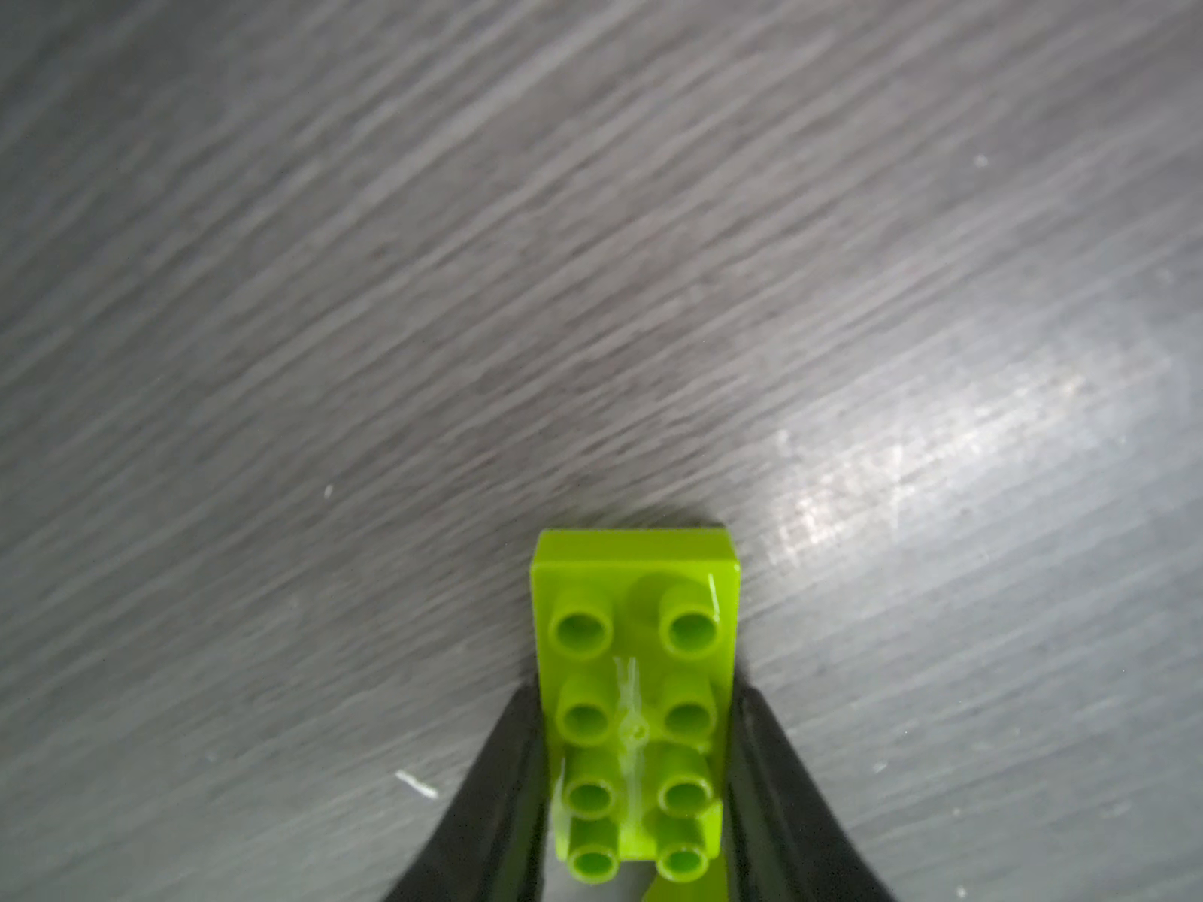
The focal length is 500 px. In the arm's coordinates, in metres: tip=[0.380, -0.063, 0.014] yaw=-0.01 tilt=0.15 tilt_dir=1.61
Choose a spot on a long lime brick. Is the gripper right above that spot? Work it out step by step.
Long lime brick: pixel (637, 618)
Going straight down, the gripper lands at: (627, 719)
Gap right in the image ≈ 0.002 m
Gap up in the image ≈ 0.029 m
Image right, in the arm's axes = (cos(yaw), sin(yaw)) = (cos(-0.01), sin(-0.01)) = (1.000, -0.010)
Image up, in the arm's axes = (-sin(yaw), cos(yaw)) = (0.010, 1.000)
Move = gap right × image right + gap up × image up = 0.002 × (1.000, -0.010) + 0.029 × (0.010, 1.000) = (0.002, 0.029) m
New position = tip + move = (0.380, -0.063) + (0.002, 0.029) = (0.382, -0.034) m
Distance to move = √(0.002² + 0.029²) = 0.029 m
Lined up (within 0.02 m)? 0.029 ≥ 0.02, so no
